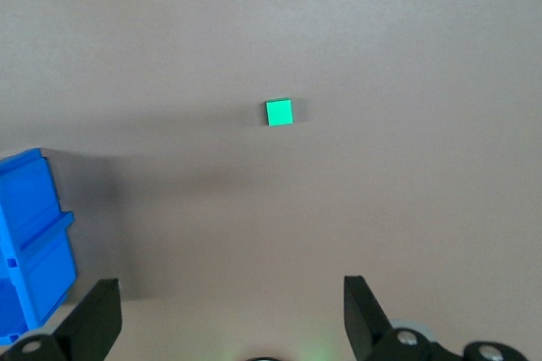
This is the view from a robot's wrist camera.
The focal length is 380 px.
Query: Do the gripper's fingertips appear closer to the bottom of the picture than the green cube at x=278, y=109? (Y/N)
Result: Y
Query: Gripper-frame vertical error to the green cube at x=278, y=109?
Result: 2.6 in up
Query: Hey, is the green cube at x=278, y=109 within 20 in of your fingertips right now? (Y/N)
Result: Y
